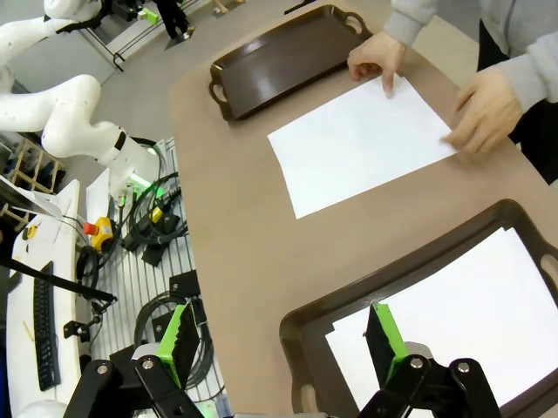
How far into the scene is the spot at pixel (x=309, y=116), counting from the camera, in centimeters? 61 centimeters
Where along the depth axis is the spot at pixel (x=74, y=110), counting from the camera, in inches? 25 inches
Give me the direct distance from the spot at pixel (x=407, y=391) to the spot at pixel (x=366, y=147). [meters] 0.49 meters
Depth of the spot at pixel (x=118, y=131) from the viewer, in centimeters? 78 centimeters
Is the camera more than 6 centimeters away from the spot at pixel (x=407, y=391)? yep
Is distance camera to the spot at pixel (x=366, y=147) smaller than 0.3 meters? nope
